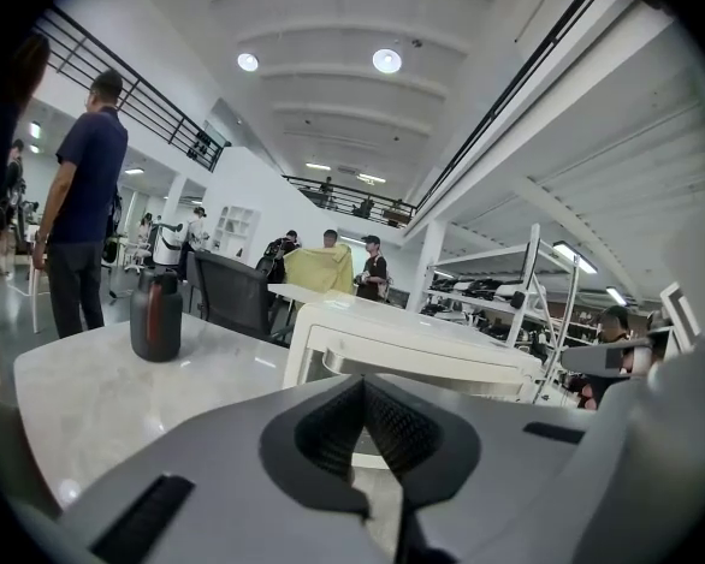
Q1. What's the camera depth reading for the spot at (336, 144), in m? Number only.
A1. 5.51

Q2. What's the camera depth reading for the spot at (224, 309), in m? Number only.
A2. 0.85

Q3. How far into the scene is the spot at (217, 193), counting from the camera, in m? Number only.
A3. 3.65

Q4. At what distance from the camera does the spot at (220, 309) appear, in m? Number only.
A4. 0.86

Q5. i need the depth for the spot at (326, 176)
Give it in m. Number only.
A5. 5.99

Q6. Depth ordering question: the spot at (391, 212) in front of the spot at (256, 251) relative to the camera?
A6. nope

